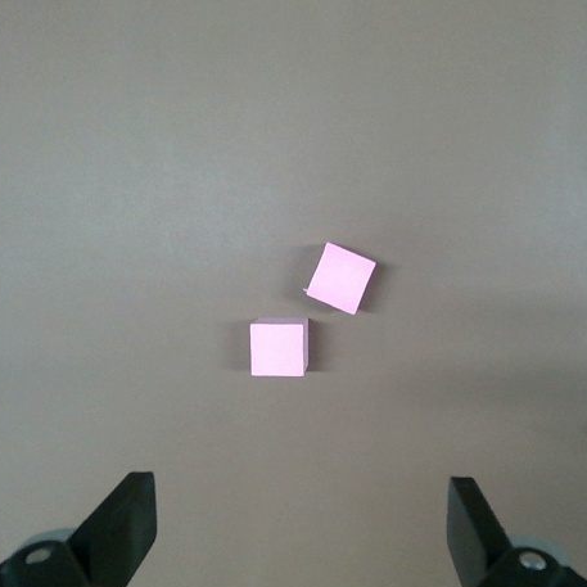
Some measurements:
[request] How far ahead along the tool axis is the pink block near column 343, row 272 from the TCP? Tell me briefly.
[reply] Around 39.0 cm forward.
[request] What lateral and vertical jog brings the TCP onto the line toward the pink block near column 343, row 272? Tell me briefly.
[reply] Translate 2.0 cm to the right and 7.3 cm up.
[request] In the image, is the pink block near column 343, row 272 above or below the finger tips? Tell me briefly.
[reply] In the image, the pink block near column 343, row 272 is above the finger tips.
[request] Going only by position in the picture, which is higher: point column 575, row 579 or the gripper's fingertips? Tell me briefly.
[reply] The gripper's fingertips are higher in the picture.
